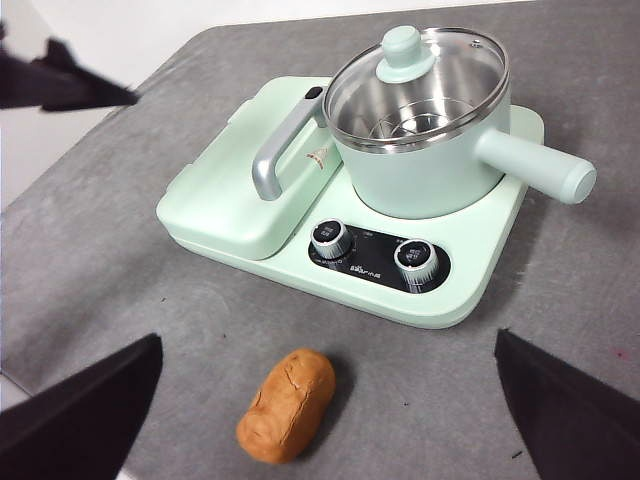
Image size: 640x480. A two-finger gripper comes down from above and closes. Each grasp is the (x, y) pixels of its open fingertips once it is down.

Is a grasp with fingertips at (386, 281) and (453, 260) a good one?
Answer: Yes

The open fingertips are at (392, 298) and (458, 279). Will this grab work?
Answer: No

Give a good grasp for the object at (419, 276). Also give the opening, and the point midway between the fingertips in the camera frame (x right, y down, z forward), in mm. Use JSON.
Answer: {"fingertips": [[386, 274], [450, 256]], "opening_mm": 53, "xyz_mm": [73, 22, 368]}

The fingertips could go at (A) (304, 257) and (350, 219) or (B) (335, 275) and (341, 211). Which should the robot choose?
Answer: A

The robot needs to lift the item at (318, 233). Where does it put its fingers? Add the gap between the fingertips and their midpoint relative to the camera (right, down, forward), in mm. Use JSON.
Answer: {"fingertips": [[311, 222], [355, 263]], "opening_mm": 75, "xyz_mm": [4, 3, 415]}

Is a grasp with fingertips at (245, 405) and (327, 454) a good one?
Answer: Yes

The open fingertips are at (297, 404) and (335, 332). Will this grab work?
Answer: No

